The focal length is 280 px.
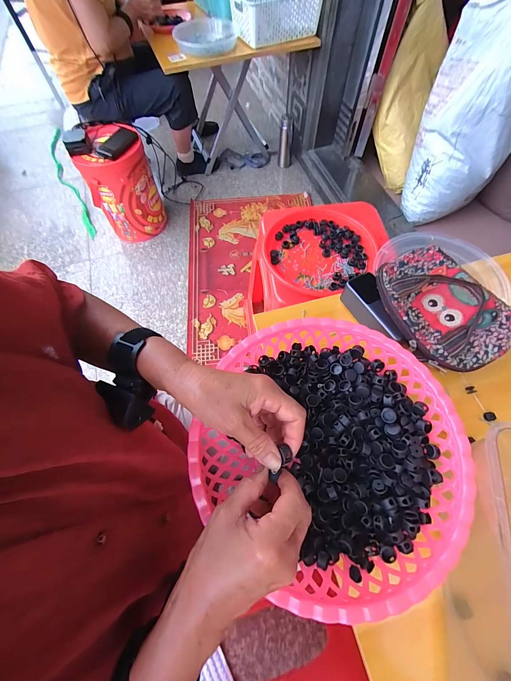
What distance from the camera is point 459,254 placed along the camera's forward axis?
55.9 centimetres

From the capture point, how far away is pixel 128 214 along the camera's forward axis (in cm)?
112.7

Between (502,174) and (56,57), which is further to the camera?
(502,174)

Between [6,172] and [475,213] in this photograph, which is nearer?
[475,213]

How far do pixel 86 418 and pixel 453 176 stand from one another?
1.48 m

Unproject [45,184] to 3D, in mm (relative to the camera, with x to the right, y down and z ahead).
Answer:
(-1055, -780, 1400)

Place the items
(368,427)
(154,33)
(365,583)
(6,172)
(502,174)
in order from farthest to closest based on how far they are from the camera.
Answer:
1. (6,172)
2. (502,174)
3. (154,33)
4. (368,427)
5. (365,583)

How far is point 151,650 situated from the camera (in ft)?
0.65

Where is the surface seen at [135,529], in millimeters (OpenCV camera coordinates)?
(-116, 183, 270)

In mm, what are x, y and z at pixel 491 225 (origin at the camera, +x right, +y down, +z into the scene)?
(1111, -541, 1316)

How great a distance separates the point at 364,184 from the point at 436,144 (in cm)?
31.8

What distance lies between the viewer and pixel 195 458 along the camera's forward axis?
1.029 ft

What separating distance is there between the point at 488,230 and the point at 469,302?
4.160ft

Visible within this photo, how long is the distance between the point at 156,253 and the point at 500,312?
1192mm

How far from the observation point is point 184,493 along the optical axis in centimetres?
35.3

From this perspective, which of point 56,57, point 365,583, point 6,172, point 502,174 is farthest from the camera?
point 6,172

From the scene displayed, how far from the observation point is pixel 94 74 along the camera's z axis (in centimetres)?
95.8

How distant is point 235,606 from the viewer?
0.20 meters

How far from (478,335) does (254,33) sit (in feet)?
4.19

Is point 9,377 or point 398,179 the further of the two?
point 398,179

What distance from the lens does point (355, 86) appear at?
4.007ft

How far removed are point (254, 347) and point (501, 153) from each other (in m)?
1.34

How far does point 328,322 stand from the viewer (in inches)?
14.88
